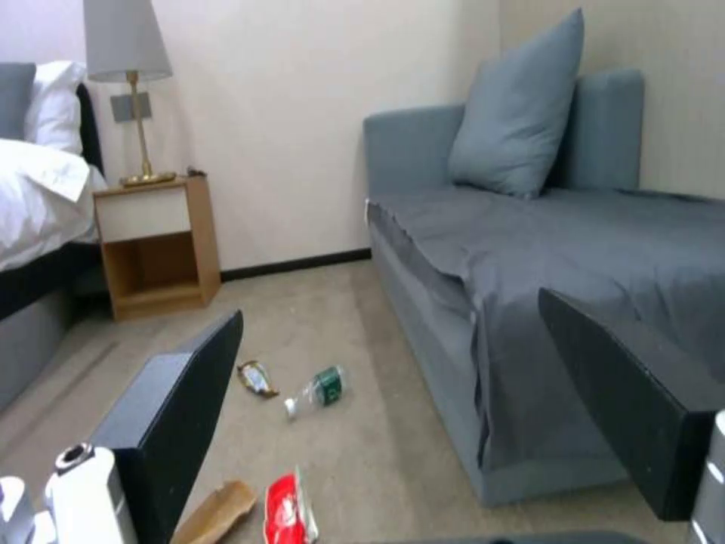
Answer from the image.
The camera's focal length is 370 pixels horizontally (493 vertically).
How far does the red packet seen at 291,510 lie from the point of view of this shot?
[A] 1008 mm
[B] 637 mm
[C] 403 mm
B

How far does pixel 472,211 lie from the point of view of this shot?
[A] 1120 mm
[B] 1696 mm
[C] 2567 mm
A

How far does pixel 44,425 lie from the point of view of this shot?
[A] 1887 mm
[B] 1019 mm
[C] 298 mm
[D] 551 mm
B

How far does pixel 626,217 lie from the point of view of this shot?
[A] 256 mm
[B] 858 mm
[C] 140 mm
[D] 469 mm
B

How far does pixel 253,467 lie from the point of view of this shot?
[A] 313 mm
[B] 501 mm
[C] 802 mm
C

